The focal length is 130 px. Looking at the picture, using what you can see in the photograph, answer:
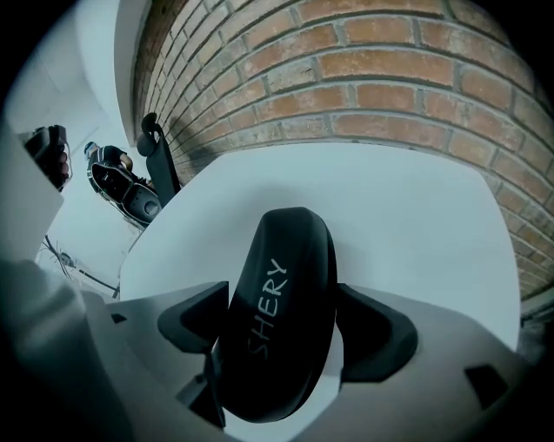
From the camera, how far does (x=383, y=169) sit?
6.81 inches

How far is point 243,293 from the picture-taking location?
0.090 meters

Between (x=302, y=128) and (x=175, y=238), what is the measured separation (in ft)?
1.295

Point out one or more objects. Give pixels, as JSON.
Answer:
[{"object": "black glasses case", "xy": [282, 321]}]

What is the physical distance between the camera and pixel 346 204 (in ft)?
0.540

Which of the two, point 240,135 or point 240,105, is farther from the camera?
point 240,135

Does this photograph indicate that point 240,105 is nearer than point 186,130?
Yes

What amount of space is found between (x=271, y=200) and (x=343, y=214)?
116 millimetres

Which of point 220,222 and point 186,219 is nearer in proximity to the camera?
point 220,222

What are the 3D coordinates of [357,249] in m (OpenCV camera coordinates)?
(0.087, 0.031, 0.127)

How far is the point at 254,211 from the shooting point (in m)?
0.218

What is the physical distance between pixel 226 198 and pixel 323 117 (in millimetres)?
274

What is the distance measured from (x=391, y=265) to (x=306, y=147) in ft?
0.972

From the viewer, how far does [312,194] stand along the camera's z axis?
195mm

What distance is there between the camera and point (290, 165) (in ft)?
0.872

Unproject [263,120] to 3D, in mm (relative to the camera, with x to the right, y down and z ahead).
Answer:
(-36, -274, 305)

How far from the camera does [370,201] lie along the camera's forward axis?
0.502 feet

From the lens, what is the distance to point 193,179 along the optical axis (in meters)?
0.453
